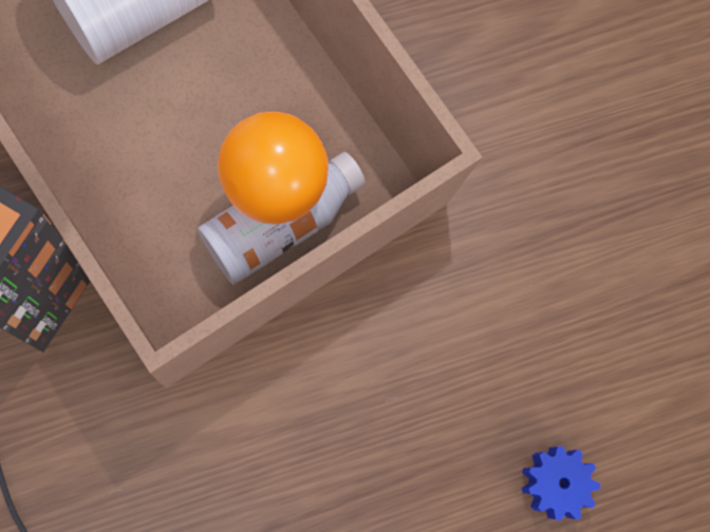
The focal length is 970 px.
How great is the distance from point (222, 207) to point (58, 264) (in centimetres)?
15.7

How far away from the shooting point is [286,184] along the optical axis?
2.089ft

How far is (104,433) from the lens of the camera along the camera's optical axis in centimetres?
70.9

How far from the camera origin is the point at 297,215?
0.661 m

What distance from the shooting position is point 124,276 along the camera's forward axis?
28.77 inches

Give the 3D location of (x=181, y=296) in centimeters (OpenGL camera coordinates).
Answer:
(-13.1, -2.3, -73.2)

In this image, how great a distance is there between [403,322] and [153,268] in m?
0.195

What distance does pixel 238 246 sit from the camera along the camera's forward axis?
2.280 ft

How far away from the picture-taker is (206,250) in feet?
2.433

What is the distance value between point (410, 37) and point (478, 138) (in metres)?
0.101

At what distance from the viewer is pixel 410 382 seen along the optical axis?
2.431 feet

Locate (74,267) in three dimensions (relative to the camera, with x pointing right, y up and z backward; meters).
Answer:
(-0.195, -0.001, -0.669)

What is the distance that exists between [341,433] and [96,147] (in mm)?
290

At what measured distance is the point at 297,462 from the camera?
2.361 feet

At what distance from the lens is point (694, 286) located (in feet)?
2.562

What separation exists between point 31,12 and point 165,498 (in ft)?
1.297

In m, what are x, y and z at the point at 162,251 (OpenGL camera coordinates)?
(-0.147, 0.011, -0.738)

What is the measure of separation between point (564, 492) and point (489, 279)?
0.169 metres
